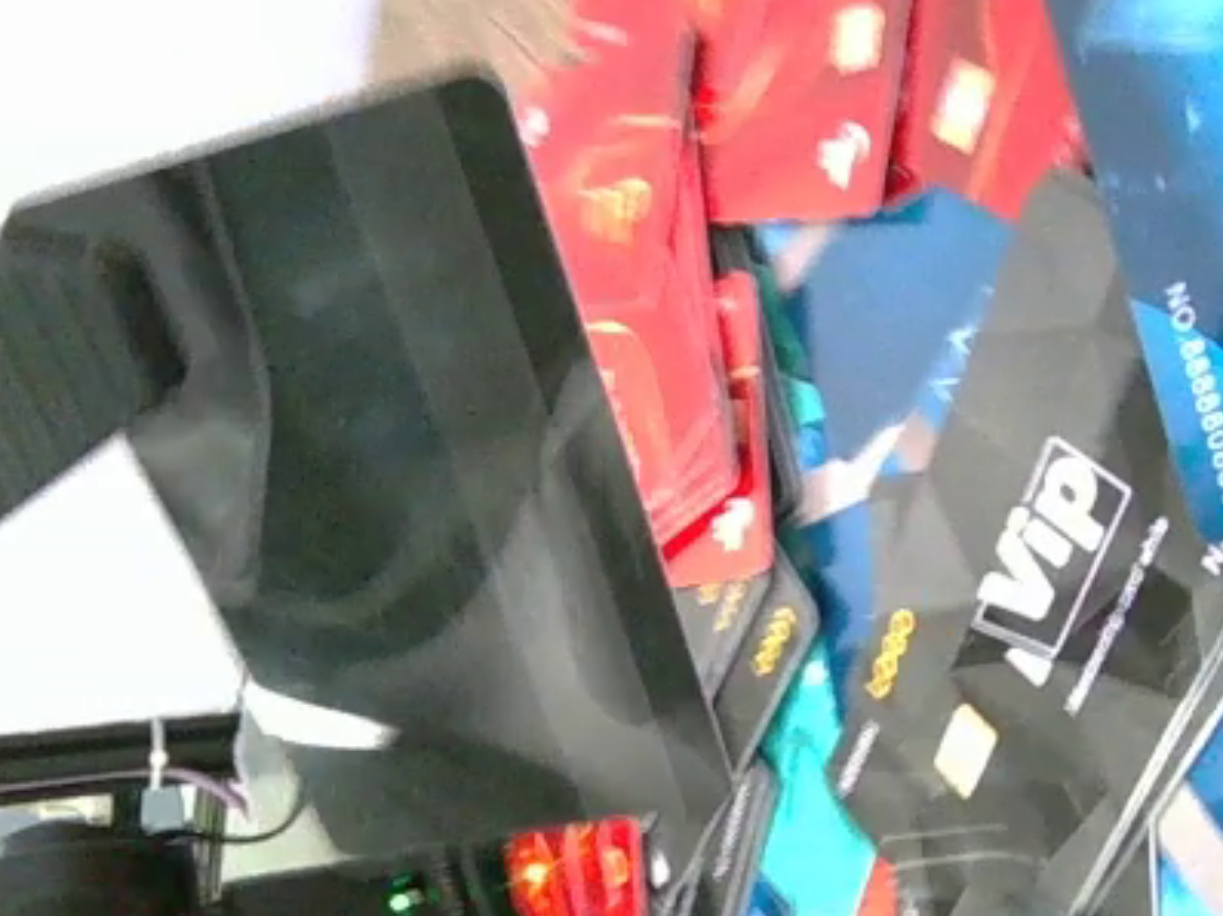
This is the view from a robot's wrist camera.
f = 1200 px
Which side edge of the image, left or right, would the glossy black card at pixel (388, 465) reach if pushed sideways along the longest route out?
right
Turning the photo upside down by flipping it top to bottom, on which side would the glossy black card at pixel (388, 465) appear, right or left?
left
